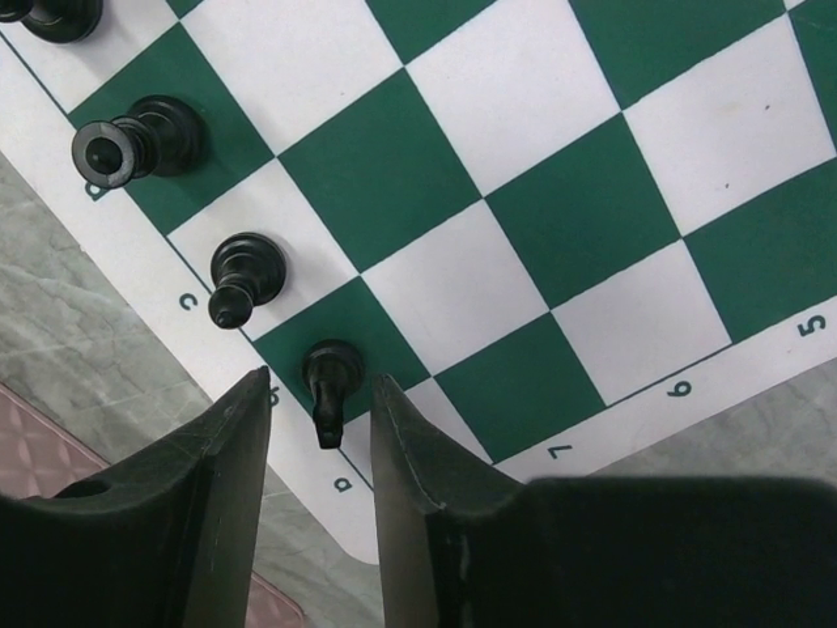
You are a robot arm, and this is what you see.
If the board located at <559, 183> had to be moved to sit on the centre marker, should it go right or left?
Left.
Someone sharing the camera's viewpoint is told to glance toward the board located at <559, 183>. With 12 o'clock straight ahead, should they glance nearer 9 o'clock or 3 o'clock?
3 o'clock.
